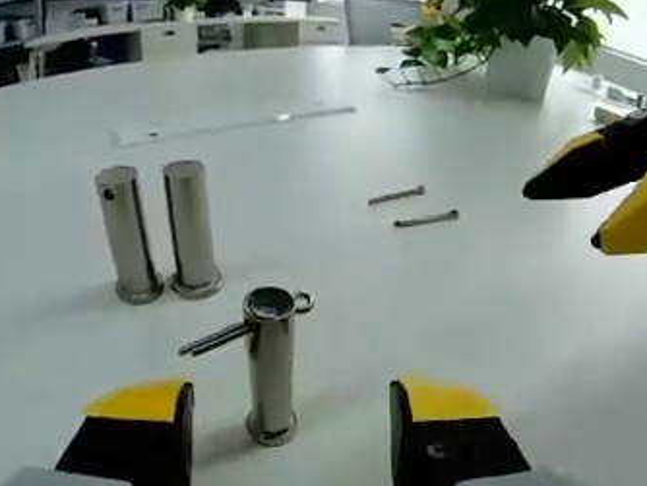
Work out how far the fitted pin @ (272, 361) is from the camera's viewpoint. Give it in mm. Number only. 112
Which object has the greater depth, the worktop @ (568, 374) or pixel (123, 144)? pixel (123, 144)
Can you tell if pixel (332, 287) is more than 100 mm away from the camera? yes
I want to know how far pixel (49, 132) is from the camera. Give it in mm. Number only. 397
